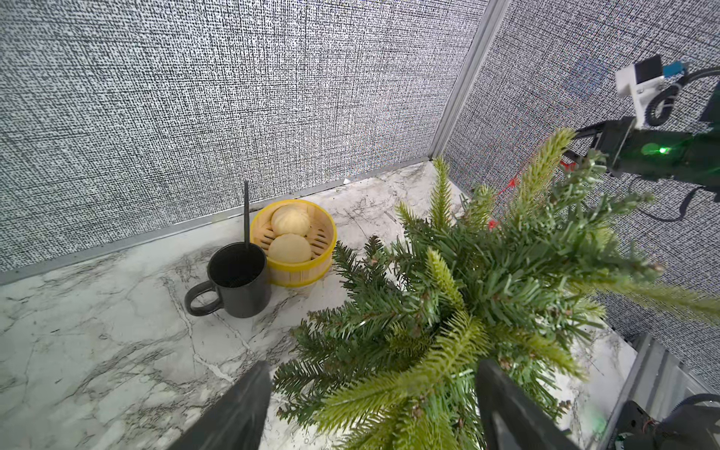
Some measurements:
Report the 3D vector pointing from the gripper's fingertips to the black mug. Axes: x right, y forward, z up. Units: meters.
(-0.216, 0.324, -0.022)

